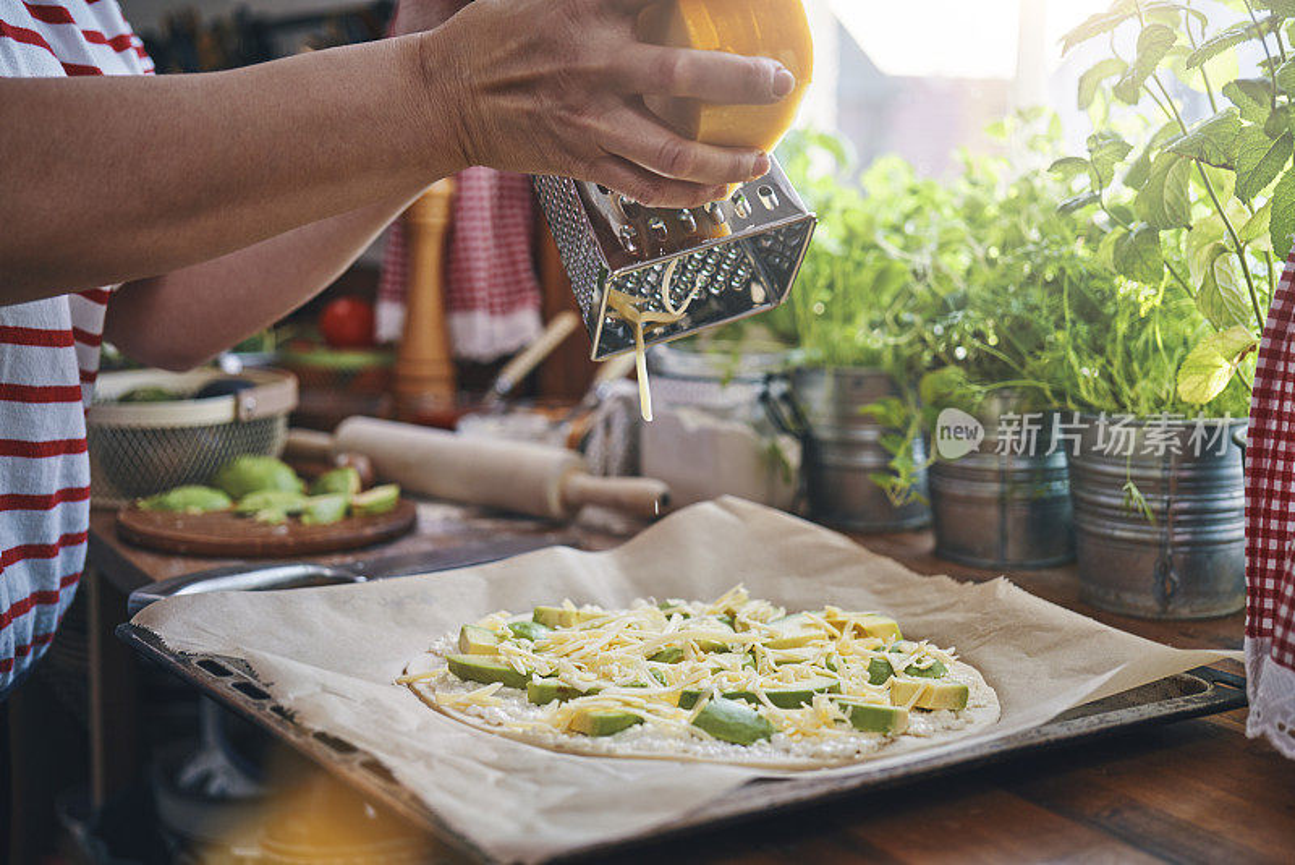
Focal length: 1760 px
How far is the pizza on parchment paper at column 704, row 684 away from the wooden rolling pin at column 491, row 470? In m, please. 0.471 metres or so.
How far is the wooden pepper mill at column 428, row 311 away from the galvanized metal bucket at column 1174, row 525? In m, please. 0.966 metres or so.
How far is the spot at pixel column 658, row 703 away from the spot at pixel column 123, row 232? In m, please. 0.376 metres or so.
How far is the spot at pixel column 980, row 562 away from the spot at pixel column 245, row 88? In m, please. 0.620 metres or so.
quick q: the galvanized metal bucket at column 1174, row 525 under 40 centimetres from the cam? no
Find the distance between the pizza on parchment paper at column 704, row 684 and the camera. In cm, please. 98.5 centimetres, roughly.
